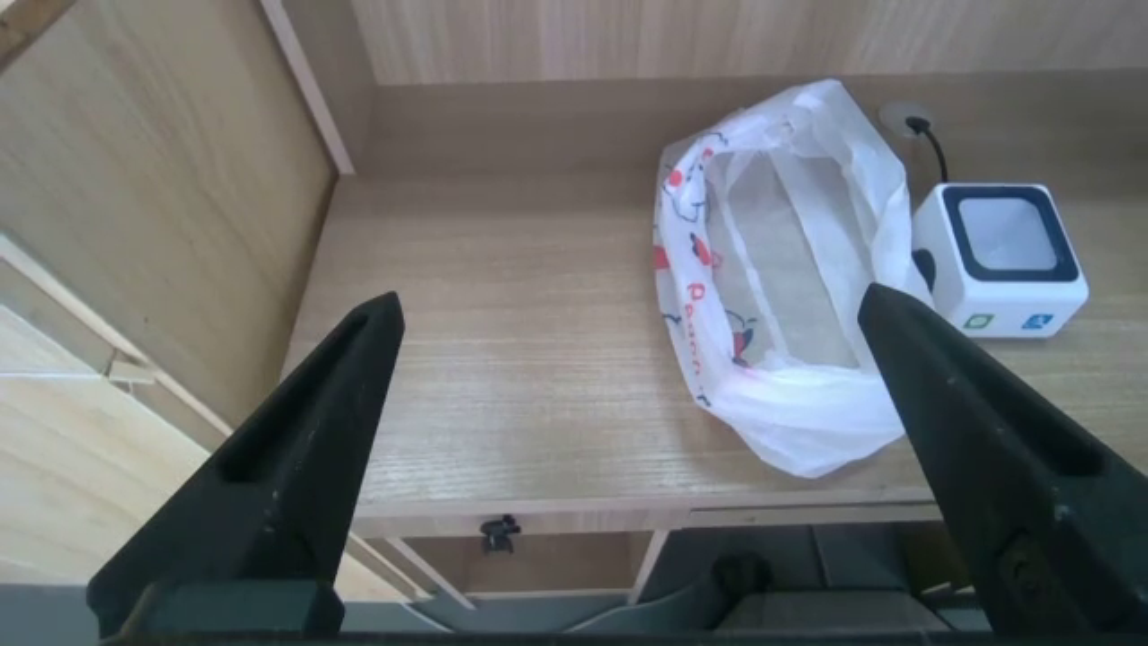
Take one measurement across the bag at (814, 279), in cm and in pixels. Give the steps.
Physical span ~ 20.0 cm
Edges: (663, 310), (911, 260)
Span in the image = sqrt((911 - 663)**2 + (310 - 260)**2) = 253 px
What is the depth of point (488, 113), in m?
0.640
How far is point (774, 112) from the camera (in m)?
0.535
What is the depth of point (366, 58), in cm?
63.1
